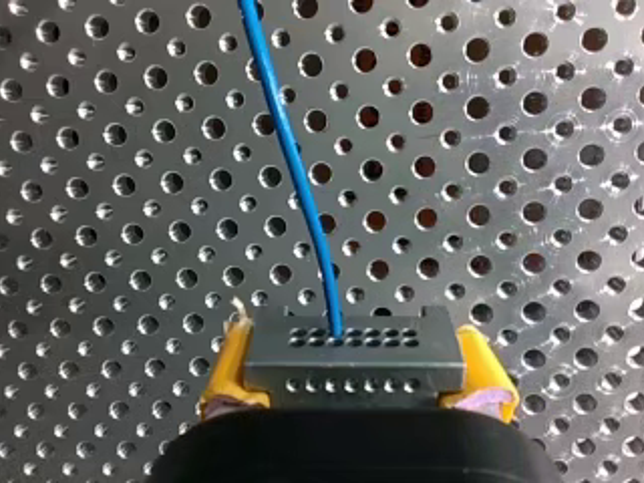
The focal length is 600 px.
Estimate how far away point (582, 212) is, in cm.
23.1
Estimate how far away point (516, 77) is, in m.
0.218
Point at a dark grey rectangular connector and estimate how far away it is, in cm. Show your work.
Location: (393, 363)
Endpoints: (246, 358), (461, 356)
Size in pixels = √((461 - 246)² + (358 - 356)²) = 215 px
Physical size ≈ 4.0 cm
Depth = focal length · physical size / size in pixels = 600 · 4.0 / 215 = 11.2 cm
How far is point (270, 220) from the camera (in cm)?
24.6
